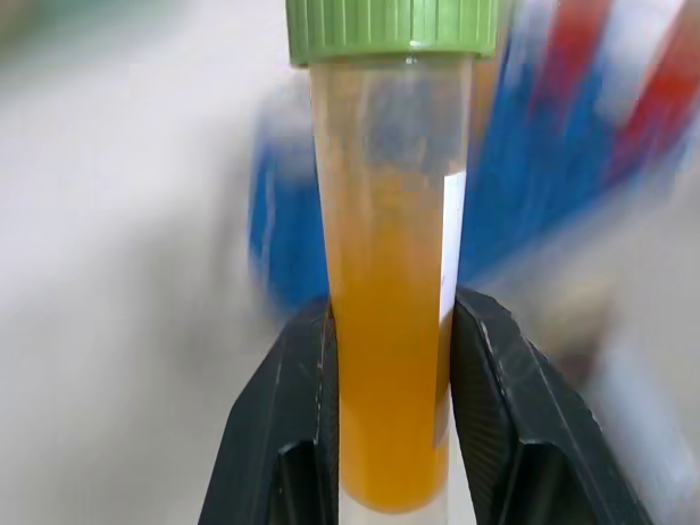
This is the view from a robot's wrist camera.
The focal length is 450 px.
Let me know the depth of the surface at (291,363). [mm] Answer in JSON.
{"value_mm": 72}
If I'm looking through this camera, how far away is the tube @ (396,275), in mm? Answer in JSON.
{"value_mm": 76}
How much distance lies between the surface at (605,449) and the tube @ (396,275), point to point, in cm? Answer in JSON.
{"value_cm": 3.8}
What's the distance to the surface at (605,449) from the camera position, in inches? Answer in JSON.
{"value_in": 2.2}
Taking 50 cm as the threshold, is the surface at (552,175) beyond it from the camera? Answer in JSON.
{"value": false}
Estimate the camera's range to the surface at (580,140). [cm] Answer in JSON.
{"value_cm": 20.5}
